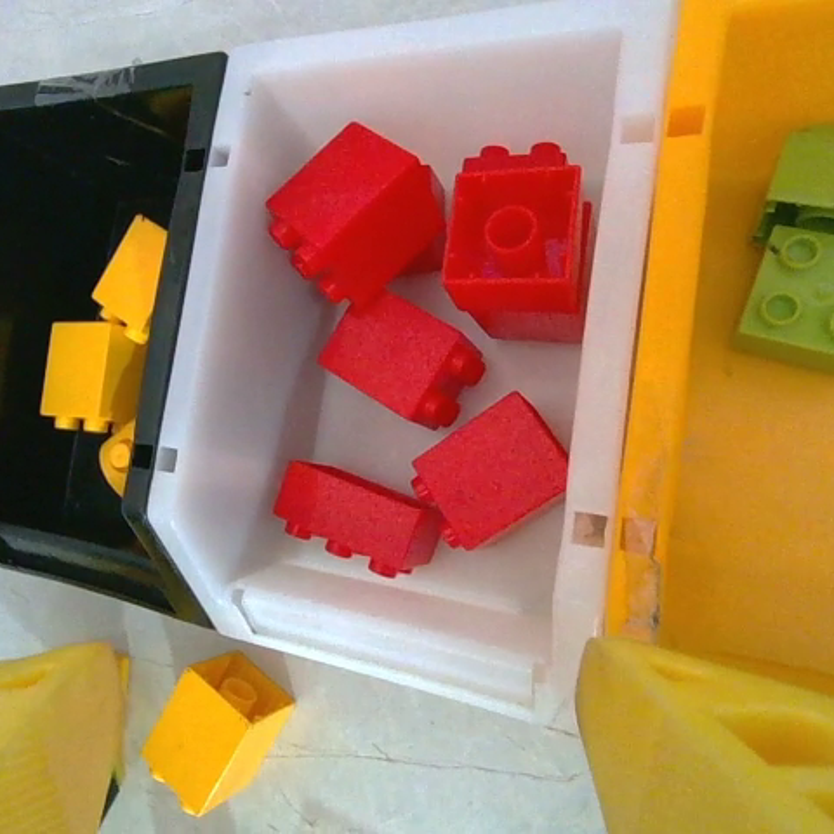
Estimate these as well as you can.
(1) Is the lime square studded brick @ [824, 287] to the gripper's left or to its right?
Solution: right
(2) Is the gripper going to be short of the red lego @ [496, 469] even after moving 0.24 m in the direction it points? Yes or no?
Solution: no
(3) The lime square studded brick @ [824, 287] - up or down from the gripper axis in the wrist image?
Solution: up
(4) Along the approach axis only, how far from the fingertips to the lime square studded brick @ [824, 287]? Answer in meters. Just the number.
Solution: 0.107
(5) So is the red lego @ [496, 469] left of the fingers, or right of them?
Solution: right
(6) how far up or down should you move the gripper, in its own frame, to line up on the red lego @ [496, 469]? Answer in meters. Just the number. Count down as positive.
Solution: 0.027
